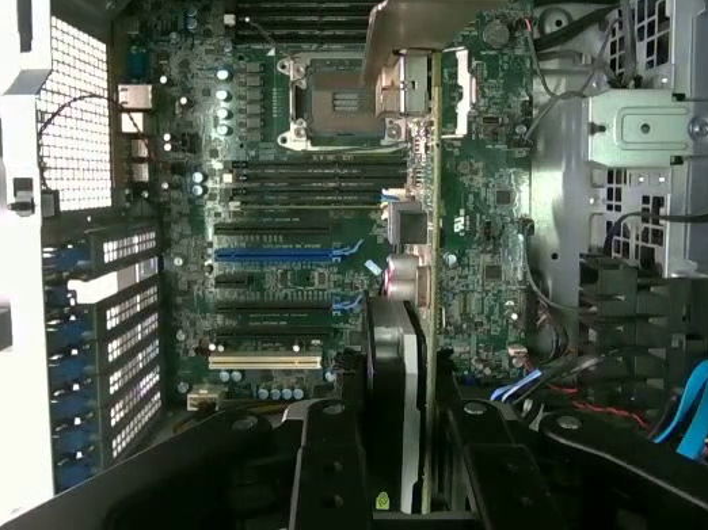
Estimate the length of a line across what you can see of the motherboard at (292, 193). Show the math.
Actual span ≈ 28.3 cm
Edge pixels: (160, 196), (527, 189)
Span in pixels = sqrt((527 - 160)^2 + (196 - 189)^2) = 367 px
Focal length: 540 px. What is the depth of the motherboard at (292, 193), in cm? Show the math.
Depth = focal length * actual span / span in pixels = 540 * 28.3 / 367 = 41.6 cm
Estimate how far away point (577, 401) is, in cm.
36.8
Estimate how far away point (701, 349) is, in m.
0.336
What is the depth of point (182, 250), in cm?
41.2
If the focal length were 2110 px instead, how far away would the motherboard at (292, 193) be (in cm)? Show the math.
Depth = focal length * actual span / span in pixels = 2110 * 28.3 / 367 = 162.7 cm
